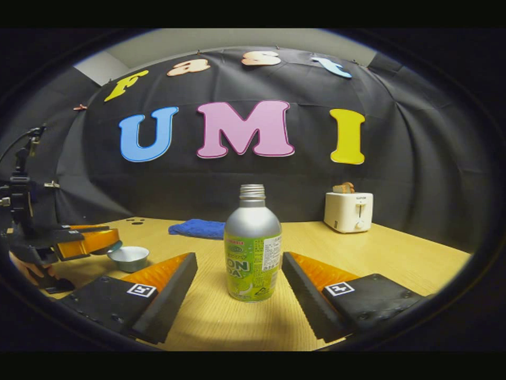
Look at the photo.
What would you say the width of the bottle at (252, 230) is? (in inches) The real-world width of the bottle at (252, 230) is close to 2.5in.
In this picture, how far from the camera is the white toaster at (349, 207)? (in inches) The distance between the lens and the white toaster at (349, 207) is 18.7in.
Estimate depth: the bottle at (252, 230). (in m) The camera sees the bottle at (252, 230) at a depth of 0.168m.
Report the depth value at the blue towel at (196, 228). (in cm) The range from the camera to the blue towel at (196, 228) is 54.5cm.
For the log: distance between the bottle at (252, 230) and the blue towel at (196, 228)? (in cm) The Euclidean distance from the bottle at (252, 230) to the blue towel at (196, 228) measures 41.8cm.
